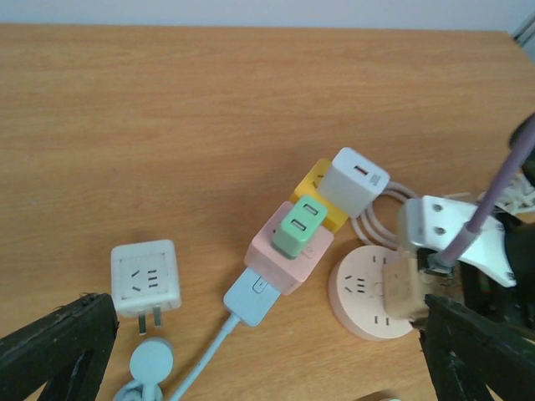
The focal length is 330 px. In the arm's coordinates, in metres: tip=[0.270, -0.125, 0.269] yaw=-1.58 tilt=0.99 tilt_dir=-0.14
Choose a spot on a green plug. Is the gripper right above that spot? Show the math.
Green plug: pixel (294, 233)
Going straight down, the gripper lands at: (214, 363)
Error right in the image ≈ 0.046 m
Error up in the image ≈ 0.086 m
Image right, in the arm's axes = (cos(yaw), sin(yaw)) = (cos(-1.58), sin(-1.58)) = (-0.009, -1.000)
Image up, in the arm's axes = (-sin(yaw), cos(yaw)) = (1.000, -0.009)
Move = error right × image right + error up × image up = 0.046 × (-0.009, -1.000) + 0.086 × (1.000, -0.009) = (0.086, -0.047) m
New position = tip + move = (0.270, -0.125) + (0.086, -0.047) = (0.356, -0.172) m
Length of the move = √(0.086² + (-0.047)²) = 0.098 m
Lined up (within 0.02 m)? 0.098 ≥ 0.02, so no
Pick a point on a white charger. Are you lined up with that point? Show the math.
White charger: pixel (354, 181)
Going straight down, the gripper lands at: (214, 363)
Error right in the image ≈ 0.099 m
Error up in the image ≈ 0.138 m
Image right, in the arm's axes = (cos(yaw), sin(yaw)) = (cos(-1.58), sin(-1.58)) = (-0.009, -1.000)
Image up, in the arm's axes = (-sin(yaw), cos(yaw)) = (1.000, -0.009)
Move = error right × image right + error up × image up = 0.099 × (-0.009, -1.000) + 0.138 × (1.000, -0.009) = (0.137, -0.100) m
New position = tip + move = (0.270, -0.125) + (0.137, -0.100) = (0.407, -0.225) m
Length of the move = √(0.137² + (-0.100)²) = 0.170 m
Lined up (within 0.02 m)? 0.170 ≥ 0.02, so no
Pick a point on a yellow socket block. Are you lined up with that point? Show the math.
Yellow socket block: pixel (335, 219)
Going straight down, the gripper lands at: (214, 363)
Error right in the image ≈ 0.100 m
Error up in the image ≈ 0.125 m
Image right, in the arm's axes = (cos(yaw), sin(yaw)) = (cos(-1.58), sin(-1.58)) = (-0.009, -1.000)
Image up, in the arm's axes = (-sin(yaw), cos(yaw)) = (1.000, -0.009)
Move = error right × image right + error up × image up = 0.100 × (-0.009, -1.000) + 0.125 × (1.000, -0.009) = (0.124, -0.101) m
New position = tip + move = (0.270, -0.125) + (0.124, -0.101) = (0.394, -0.226) m
Length of the move = √(0.124² + (-0.101)²) = 0.160 m
Lined up (within 0.02 m)? 0.160 ≥ 0.02, so no
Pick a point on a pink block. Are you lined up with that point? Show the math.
Pink block: pixel (285, 273)
Going straight down, the gripper lands at: (214, 363)
Error right in the image ≈ 0.050 m
Error up in the image ≈ 0.069 m
Image right, in the arm's axes = (cos(yaw), sin(yaw)) = (cos(-1.58), sin(-1.58)) = (-0.009, -1.000)
Image up, in the arm's axes = (-sin(yaw), cos(yaw)) = (1.000, -0.009)
Move = error right × image right + error up × image up = 0.050 × (-0.009, -1.000) + 0.069 × (1.000, -0.009) = (0.069, -0.051) m
New position = tip + move = (0.270, -0.125) + (0.069, -0.051) = (0.339, -0.176) m
Length of the move = √(0.069² + (-0.051)²) = 0.086 m
Lined up (within 0.02 m)? 0.086 ≥ 0.02, so no
